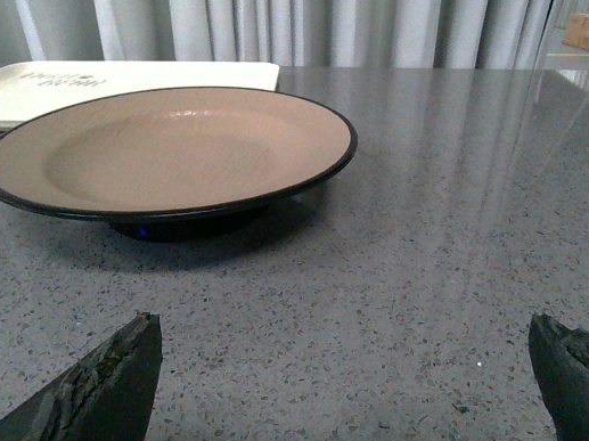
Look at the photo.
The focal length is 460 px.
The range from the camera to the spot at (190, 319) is 209 millimetres.
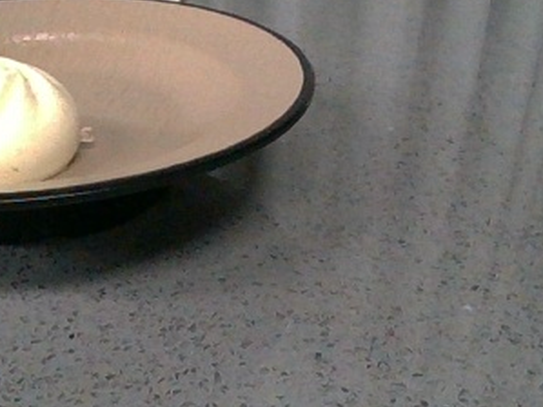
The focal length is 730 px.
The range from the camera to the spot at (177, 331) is 219 millimetres.
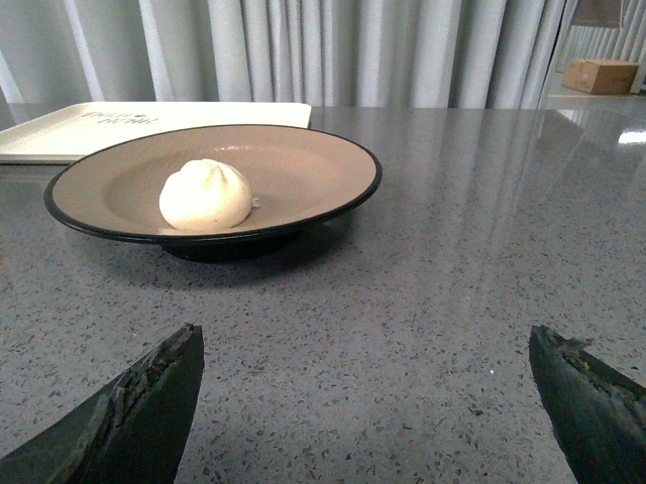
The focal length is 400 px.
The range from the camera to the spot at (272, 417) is 164 millimetres.
